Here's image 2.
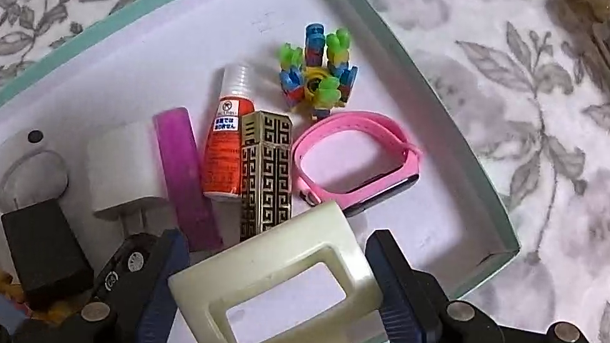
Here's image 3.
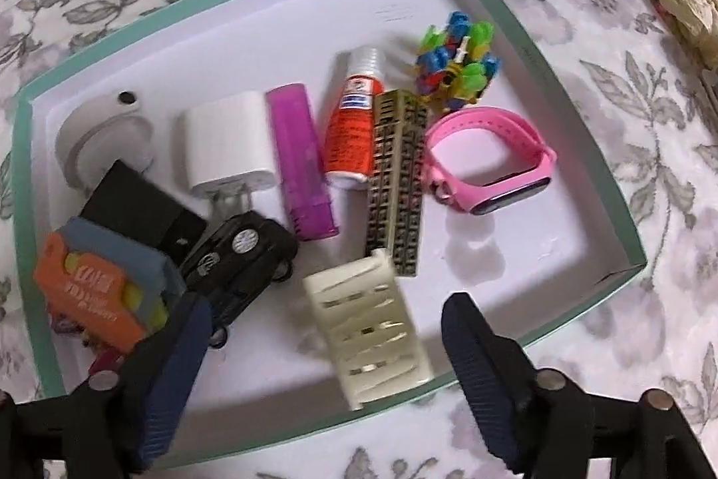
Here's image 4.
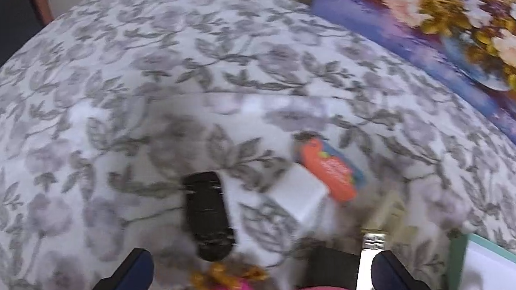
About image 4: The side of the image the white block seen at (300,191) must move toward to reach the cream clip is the right.
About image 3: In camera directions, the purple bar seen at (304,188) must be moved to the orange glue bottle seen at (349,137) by 0.8 inches to the right, 0.9 inches up and 0.2 inches back.
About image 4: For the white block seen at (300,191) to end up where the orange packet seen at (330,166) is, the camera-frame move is 1.2 inches to the right, 0.9 inches up and 0.8 inches forward.
